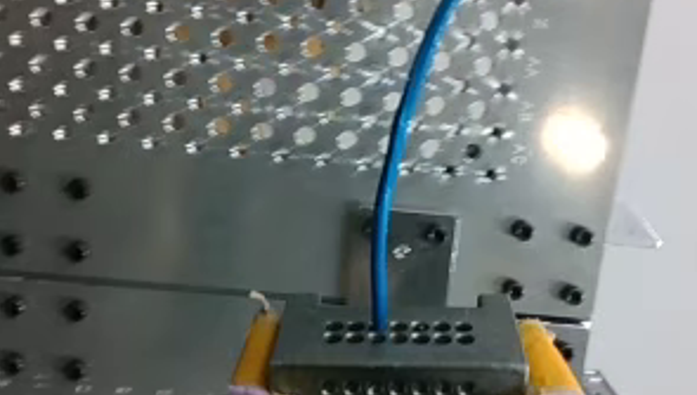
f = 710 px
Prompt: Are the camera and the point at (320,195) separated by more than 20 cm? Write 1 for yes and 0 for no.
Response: 1

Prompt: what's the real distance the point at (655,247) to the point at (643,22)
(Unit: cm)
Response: Roughly 11.4 cm

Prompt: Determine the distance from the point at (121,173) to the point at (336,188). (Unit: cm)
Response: Roughly 10.0 cm

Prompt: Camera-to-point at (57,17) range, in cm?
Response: Roughly 33.0 cm

